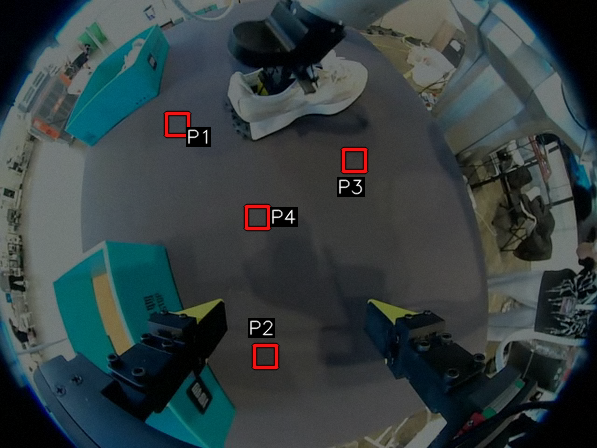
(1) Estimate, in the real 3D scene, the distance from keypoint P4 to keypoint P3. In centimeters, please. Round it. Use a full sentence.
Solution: From keypoint P4 to keypoint P3 it is 19 centimeters.
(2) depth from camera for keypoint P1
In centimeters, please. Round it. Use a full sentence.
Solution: The range from the camera to keypoint P1 is 32 centimeters.
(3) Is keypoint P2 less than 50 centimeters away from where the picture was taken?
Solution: Yes.
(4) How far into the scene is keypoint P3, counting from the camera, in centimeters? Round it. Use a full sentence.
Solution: Relative to the camera, keypoint P3 sits at a depth of 32 centimeters.
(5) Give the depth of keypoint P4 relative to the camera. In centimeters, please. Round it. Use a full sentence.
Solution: Keypoint P4 sits 31 centimeters from the camera.
